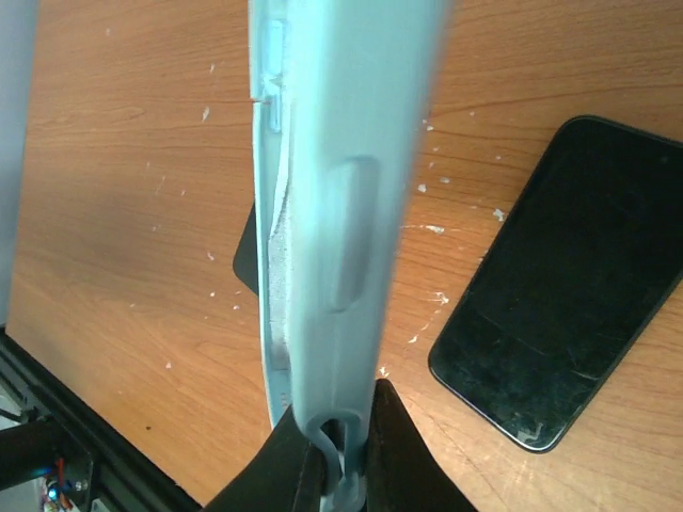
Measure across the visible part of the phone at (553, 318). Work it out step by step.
Physical size ≈ 14.6 cm
Edge pixels: (493, 423), (658, 137)
Size in pixels = √((658 - 493)² + (423 - 137)²) = 330 px
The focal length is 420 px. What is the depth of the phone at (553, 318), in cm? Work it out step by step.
Depth = focal length × physical size / size in pixels = 420 × 14.6 / 330 = 18.6 cm
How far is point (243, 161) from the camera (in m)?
0.322
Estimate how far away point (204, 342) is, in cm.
34.6
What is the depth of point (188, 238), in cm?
36.2
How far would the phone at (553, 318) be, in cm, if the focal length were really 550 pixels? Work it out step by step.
Depth = focal length × physical size / size in pixels = 550 × 14.6 / 330 = 24.3 cm
